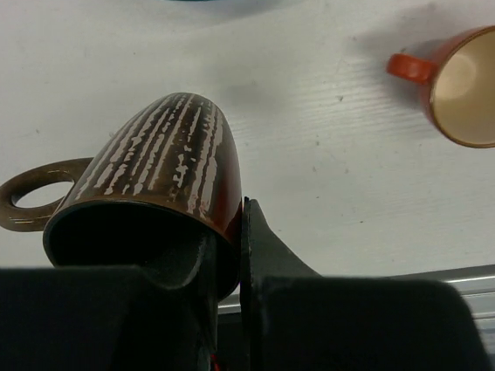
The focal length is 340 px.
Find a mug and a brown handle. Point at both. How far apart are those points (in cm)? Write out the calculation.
Mug: at (470, 80), depth ≈ 22.2 cm
Brown handle: at (15, 218), depth ≈ 11.7 cm
Gap across the image ≈ 23.9 cm
Depth gap = 22.2 − 11.7 = 10.5 cm
Straight-line distance = √(gap across the image² + depth gap²) = √(23.9² + 10.5²) = 26.1 cm
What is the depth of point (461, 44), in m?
0.172
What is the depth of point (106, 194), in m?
0.098
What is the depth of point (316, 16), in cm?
22.1
